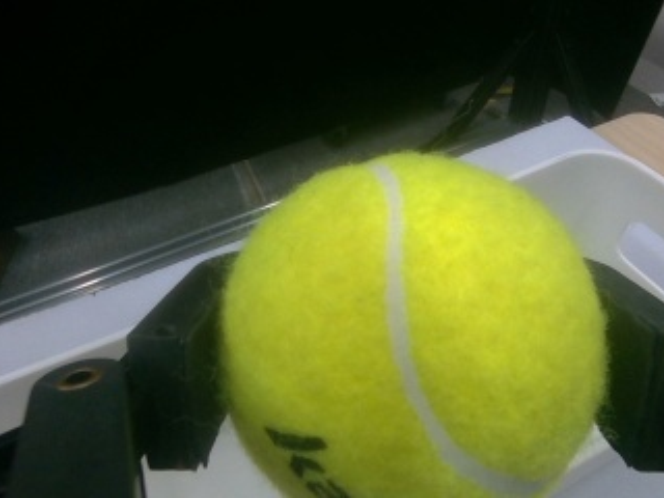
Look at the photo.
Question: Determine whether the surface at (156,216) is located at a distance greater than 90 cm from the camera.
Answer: yep

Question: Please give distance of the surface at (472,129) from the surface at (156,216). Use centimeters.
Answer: 101.2

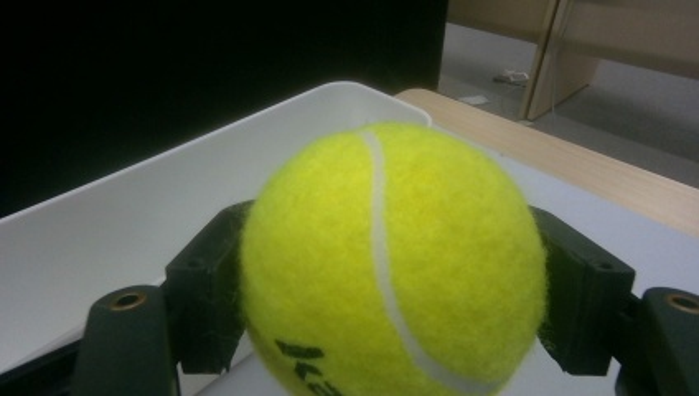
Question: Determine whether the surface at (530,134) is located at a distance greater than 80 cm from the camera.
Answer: nope

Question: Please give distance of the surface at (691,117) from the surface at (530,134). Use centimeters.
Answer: 179.5

